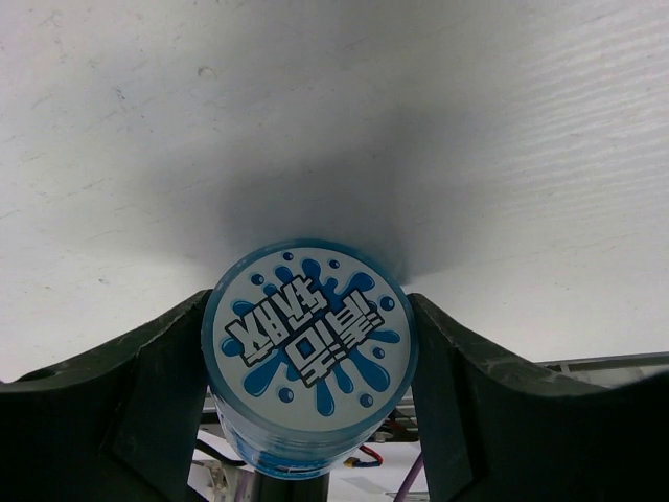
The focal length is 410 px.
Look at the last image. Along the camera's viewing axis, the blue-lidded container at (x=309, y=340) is 5 inches out.
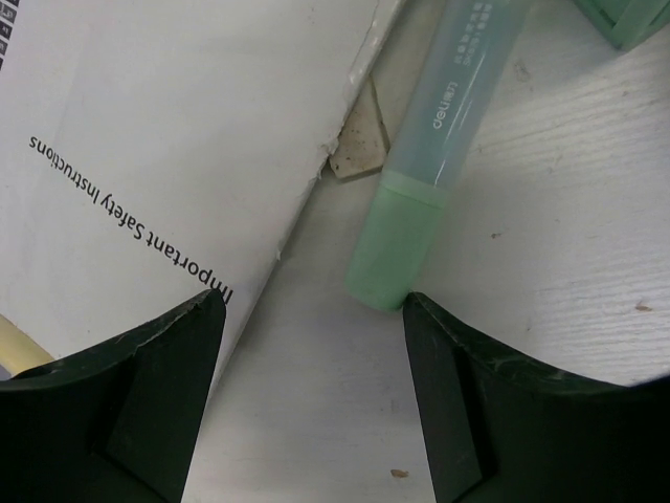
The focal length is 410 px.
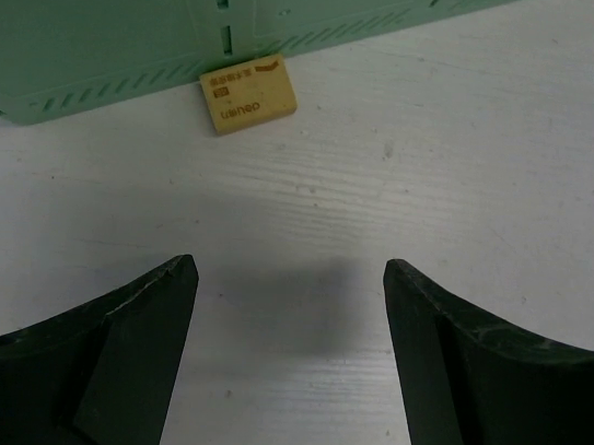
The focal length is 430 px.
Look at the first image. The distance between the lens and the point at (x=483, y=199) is 5 inches.
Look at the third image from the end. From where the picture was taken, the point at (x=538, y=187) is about 4 inches away.
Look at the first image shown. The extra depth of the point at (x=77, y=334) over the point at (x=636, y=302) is 3 inches.
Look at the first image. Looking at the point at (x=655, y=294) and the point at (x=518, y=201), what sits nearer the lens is the point at (x=518, y=201).
